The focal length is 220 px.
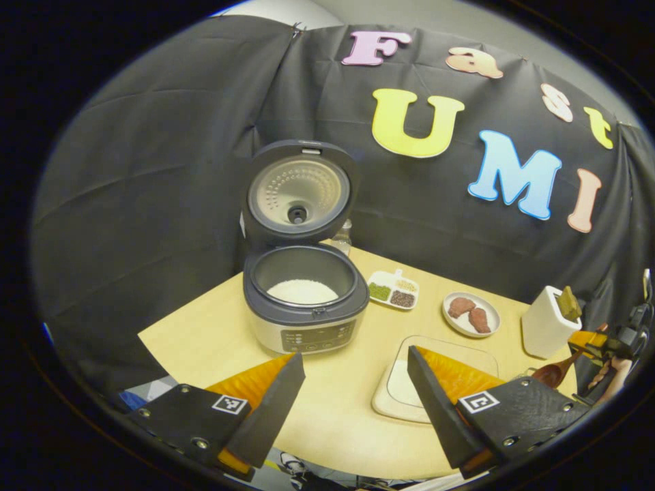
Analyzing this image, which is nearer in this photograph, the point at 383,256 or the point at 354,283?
the point at 354,283

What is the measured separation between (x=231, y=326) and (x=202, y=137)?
0.862 meters

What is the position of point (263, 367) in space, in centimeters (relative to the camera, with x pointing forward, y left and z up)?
(11.6, 4.4, -8.8)

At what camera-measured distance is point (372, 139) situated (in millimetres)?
773

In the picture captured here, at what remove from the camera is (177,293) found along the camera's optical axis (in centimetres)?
87.3

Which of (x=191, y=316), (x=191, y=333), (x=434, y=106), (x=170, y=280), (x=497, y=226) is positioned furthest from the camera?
(x=170, y=280)

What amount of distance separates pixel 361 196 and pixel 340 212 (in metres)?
0.415

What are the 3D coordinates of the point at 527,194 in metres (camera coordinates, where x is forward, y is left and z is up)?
(0.562, -0.781, 0.244)

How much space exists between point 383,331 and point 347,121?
90.0cm

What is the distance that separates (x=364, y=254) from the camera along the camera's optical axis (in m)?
0.944

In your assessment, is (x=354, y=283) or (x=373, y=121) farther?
(x=373, y=121)

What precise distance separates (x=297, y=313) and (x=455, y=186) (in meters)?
0.757

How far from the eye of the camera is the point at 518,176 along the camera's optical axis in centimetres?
55.9

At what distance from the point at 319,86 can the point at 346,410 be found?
127.9cm

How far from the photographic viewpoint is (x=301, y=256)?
54.5 cm

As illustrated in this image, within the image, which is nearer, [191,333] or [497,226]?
[191,333]

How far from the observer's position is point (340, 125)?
31.55 inches

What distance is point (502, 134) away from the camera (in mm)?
525

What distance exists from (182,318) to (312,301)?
374 mm

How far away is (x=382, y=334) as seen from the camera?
1.681ft

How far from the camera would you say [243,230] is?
1.115 m

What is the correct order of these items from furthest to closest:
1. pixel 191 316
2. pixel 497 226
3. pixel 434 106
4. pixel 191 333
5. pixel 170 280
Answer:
1. pixel 170 280
2. pixel 497 226
3. pixel 434 106
4. pixel 191 316
5. pixel 191 333

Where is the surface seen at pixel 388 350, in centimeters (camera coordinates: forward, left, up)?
(46.0, -14.2, -29.4)
